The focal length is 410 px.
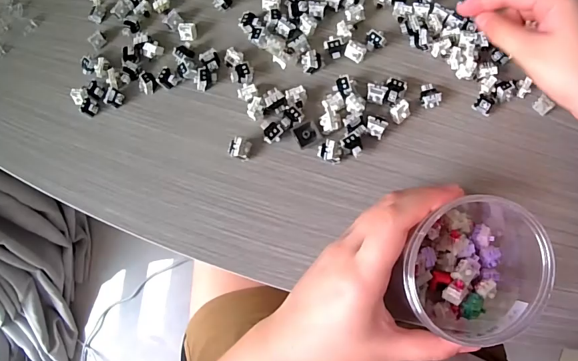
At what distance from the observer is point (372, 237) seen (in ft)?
0.73

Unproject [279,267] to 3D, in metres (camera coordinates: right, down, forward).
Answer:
(-0.008, 0.062, 0.296)

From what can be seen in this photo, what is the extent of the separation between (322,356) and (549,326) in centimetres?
18.1

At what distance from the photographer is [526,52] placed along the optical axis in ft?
0.75

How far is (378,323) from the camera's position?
228 mm

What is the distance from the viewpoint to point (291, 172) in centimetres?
30.5

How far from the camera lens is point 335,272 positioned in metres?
0.23

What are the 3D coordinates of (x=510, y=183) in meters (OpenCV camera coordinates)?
(0.170, 0.003, 0.285)

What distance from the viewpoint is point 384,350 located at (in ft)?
0.73

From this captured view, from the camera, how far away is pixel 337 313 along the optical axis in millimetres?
227

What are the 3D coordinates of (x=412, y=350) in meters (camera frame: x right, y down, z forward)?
(0.068, 0.101, 0.219)

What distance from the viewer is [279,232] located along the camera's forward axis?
301 millimetres

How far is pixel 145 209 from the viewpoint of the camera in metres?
0.32
